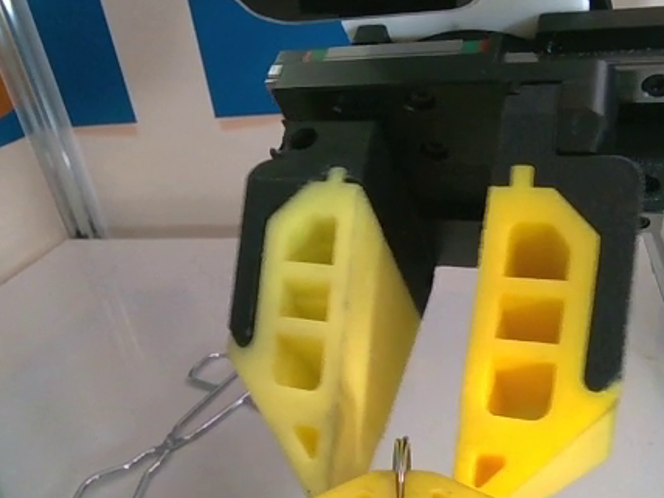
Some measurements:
sensor-to-point (311, 64) distance: 13.2 centimetres
shallower of point (123, 152) and point (320, 269): Point (320, 269)
point (8, 141) z-depth: 79.8 centimetres
point (342, 134) depth: 12.7 centimetres
point (270, 143) z distance from camera: 76.5 centimetres
point (459, 135) depth estimate: 12.7 centimetres
